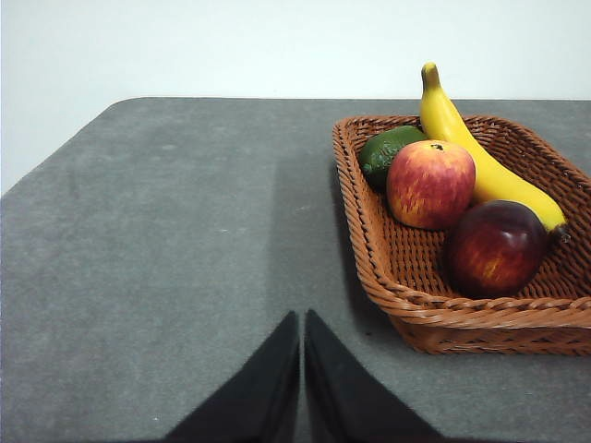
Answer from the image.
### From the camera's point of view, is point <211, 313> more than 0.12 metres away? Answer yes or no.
Yes

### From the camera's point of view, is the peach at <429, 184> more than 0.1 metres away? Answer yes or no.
Yes

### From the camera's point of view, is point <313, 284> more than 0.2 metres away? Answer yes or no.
Yes

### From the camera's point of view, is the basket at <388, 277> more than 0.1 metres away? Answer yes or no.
Yes

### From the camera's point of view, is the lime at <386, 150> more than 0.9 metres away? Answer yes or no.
No

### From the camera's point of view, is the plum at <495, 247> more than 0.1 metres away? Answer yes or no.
Yes

